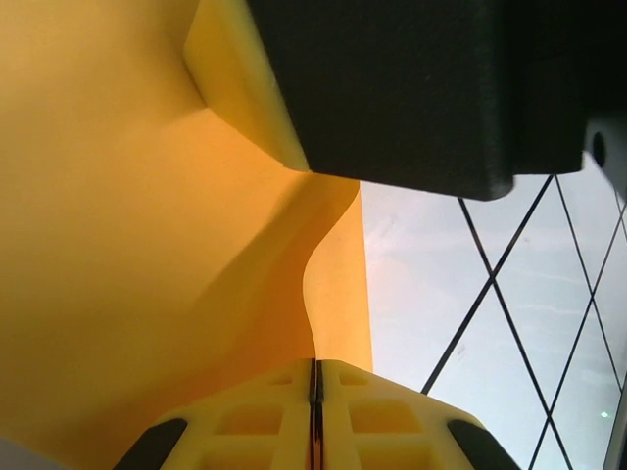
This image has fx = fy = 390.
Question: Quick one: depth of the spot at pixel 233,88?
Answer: 7.2 cm

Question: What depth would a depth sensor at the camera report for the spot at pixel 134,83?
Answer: 8.5 cm

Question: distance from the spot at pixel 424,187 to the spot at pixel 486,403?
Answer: 14.8 cm

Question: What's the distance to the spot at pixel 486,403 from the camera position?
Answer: 17.3 cm

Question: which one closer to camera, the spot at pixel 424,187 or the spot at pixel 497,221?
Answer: the spot at pixel 424,187

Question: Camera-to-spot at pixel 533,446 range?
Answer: 20.1 cm

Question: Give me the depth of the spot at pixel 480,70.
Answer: 5.0 cm

